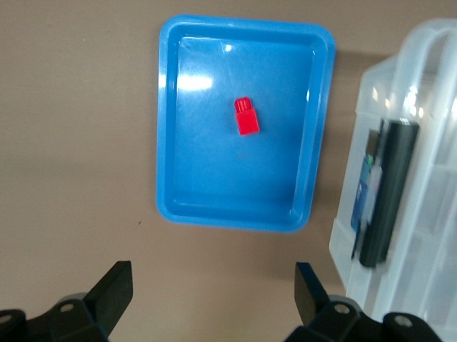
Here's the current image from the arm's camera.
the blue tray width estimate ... 26.4 centimeters
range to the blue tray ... 49.4 centimeters
